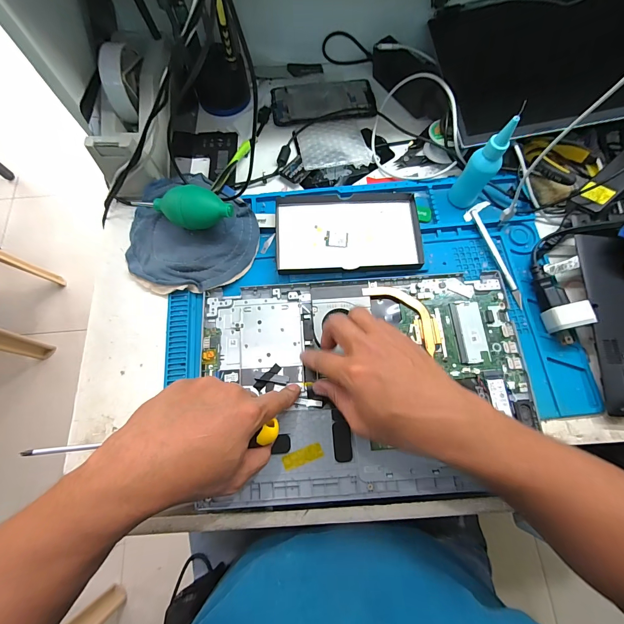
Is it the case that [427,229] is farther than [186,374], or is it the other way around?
[427,229]

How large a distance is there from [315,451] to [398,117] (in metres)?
0.497

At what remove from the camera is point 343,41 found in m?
0.494

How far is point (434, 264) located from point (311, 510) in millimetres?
322

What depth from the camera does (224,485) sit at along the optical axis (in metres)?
0.246

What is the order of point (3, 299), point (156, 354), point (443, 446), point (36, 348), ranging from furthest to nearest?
point (3, 299)
point (36, 348)
point (156, 354)
point (443, 446)

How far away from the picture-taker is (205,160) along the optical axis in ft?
1.507

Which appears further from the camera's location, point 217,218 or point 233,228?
point 233,228

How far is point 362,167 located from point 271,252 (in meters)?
0.190

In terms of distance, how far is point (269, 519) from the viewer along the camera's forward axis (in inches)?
13.40

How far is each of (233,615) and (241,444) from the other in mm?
143

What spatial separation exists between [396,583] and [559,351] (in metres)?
0.299

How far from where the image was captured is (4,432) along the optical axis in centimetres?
111.2

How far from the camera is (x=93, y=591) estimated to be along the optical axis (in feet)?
3.047

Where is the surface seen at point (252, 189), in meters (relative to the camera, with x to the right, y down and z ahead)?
(-0.082, -0.171, 0.443)

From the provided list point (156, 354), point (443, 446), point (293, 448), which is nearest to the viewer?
point (443, 446)

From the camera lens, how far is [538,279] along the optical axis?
0.374 meters

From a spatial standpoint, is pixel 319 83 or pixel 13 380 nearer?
pixel 319 83

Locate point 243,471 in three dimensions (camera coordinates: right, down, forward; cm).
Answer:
(-5.7, 13.2, 26.4)

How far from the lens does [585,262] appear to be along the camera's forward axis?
0.369 metres

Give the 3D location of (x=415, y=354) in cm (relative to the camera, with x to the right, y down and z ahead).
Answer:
(9.0, 3.7, 27.5)

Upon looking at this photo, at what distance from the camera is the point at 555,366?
1.185 ft

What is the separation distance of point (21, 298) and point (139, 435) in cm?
149.2
